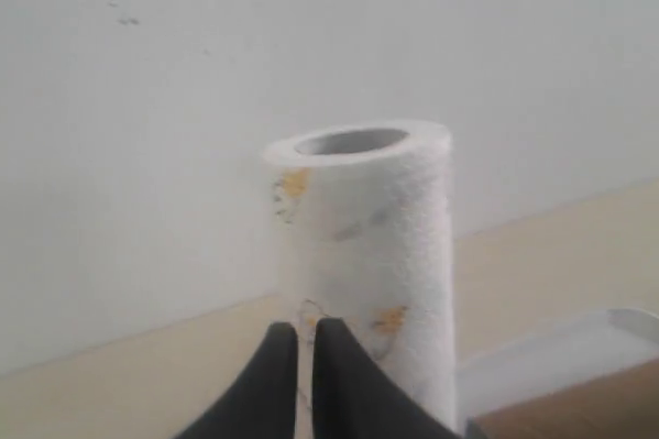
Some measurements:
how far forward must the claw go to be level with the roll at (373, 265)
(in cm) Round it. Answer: About 10 cm
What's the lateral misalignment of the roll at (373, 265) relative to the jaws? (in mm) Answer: Right 26 mm
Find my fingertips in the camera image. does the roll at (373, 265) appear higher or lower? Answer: Higher
